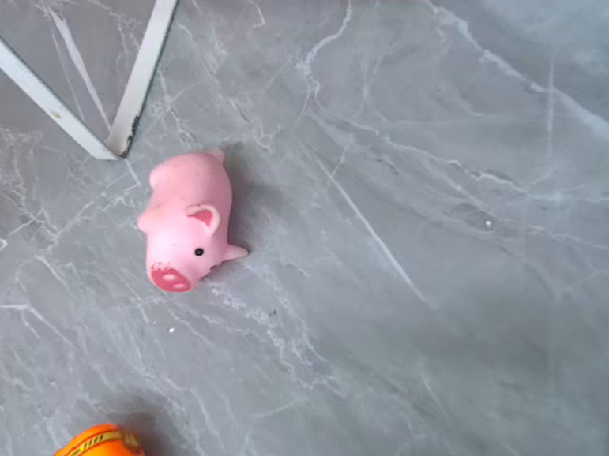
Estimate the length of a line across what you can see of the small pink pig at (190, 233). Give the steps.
True size ≈ 4.1 cm
Edges: (172, 158), (201, 277)
Size in pixels = √((201 - 172)² + (277 - 158)²) = 122 px
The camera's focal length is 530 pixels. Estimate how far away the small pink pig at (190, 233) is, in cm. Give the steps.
Distance = focal length · true size / size in pixels = 530 · 4.1 / 122 = 17.8 cm
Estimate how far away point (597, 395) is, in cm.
14.5
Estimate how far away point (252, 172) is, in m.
0.210
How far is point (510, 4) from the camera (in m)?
0.197
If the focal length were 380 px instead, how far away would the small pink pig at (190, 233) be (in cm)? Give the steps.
Distance = focal length · true size / size in pixels = 380 · 4.1 / 122 = 12.8 cm
